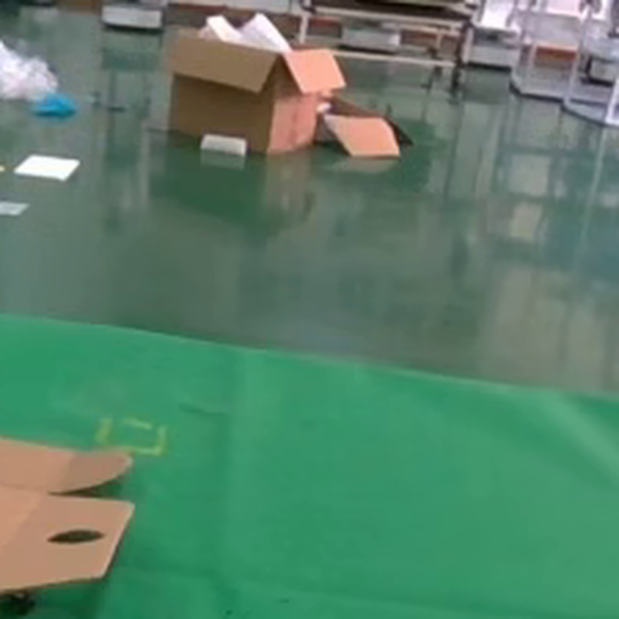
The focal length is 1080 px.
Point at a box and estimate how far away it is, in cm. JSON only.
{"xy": [237, 92], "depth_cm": 402.8}
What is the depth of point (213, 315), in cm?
280.9
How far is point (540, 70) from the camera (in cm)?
536.0
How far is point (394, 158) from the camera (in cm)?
420.1
